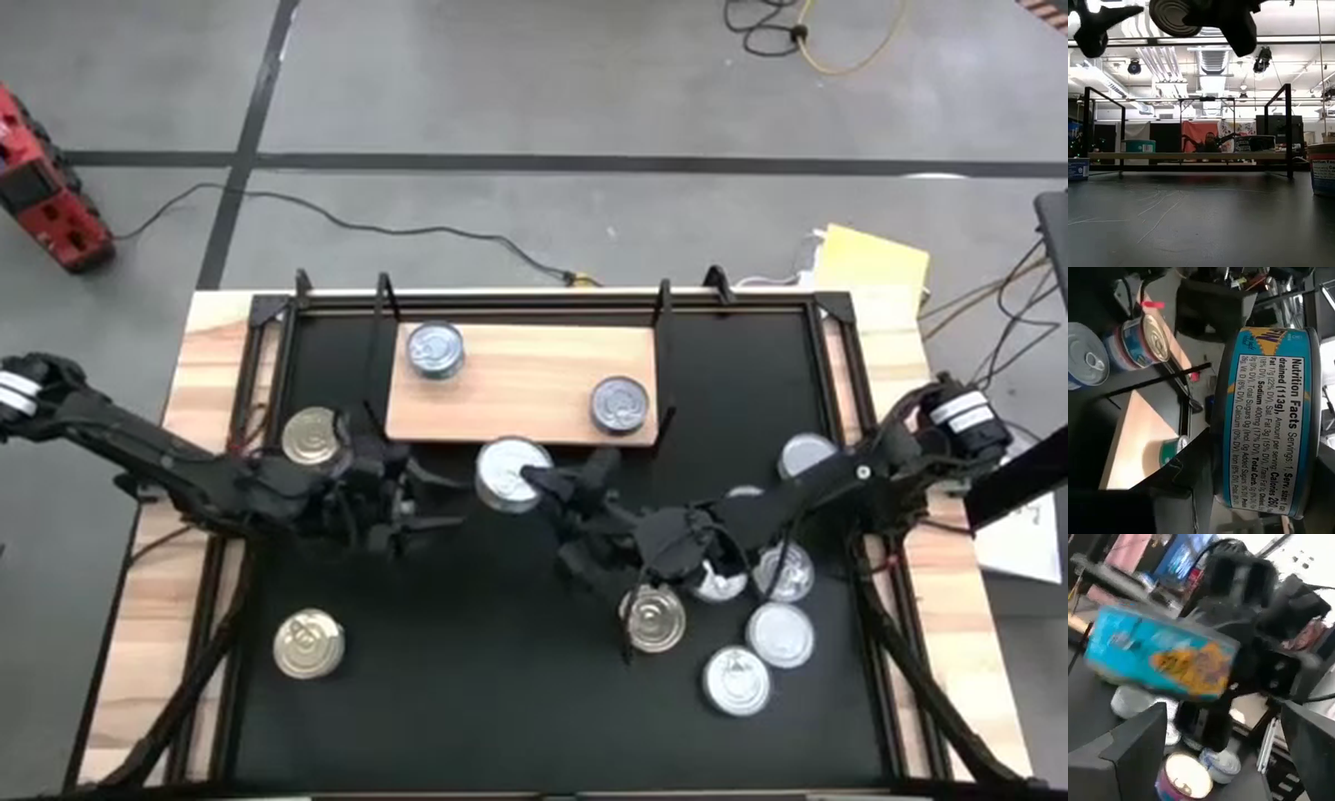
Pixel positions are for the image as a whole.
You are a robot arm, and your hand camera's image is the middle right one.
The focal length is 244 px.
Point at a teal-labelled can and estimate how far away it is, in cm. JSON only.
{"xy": [1270, 415], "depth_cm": 8.2}
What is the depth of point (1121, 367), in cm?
41.6
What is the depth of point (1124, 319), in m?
0.486
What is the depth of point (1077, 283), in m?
0.382
